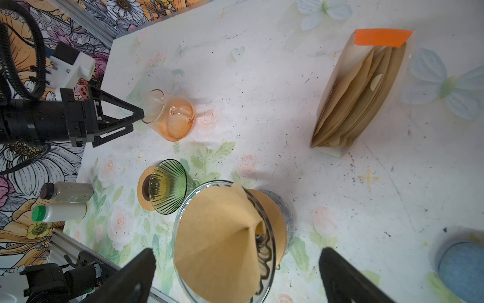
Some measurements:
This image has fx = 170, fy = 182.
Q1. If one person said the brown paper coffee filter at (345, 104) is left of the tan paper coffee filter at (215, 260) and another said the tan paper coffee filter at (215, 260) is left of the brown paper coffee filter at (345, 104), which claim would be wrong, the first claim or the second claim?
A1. The first claim.

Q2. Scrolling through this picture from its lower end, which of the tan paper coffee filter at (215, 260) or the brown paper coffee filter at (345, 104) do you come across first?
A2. The tan paper coffee filter.

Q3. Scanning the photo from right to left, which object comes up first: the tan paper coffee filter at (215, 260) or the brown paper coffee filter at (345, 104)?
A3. The brown paper coffee filter.

